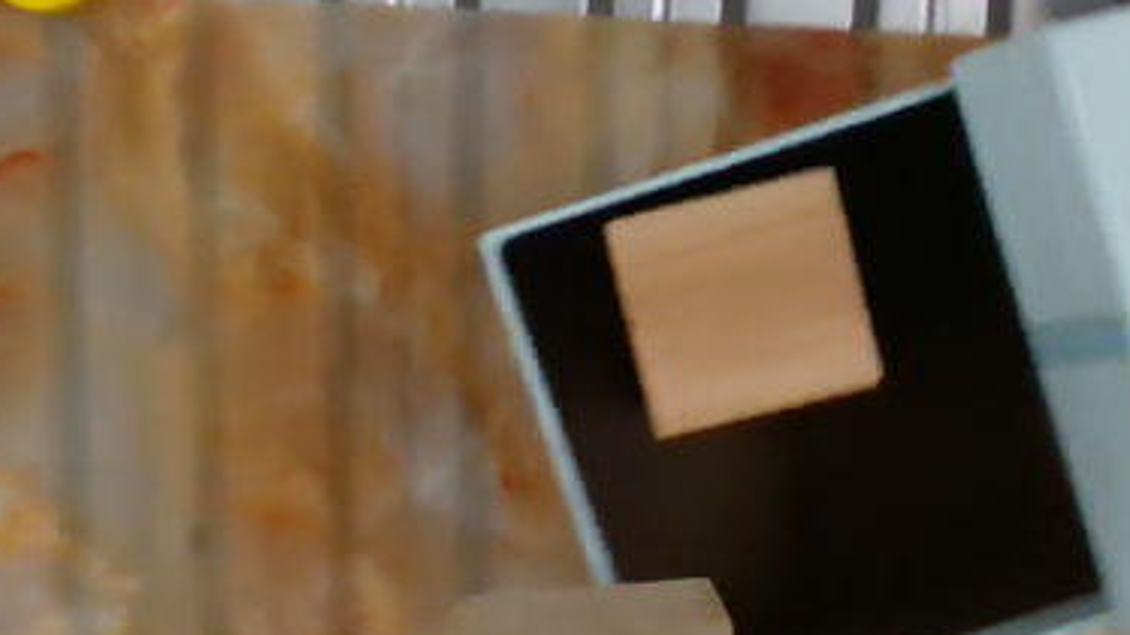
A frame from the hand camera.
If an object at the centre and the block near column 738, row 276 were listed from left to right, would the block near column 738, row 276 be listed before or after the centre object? After
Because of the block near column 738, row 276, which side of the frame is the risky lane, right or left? Right
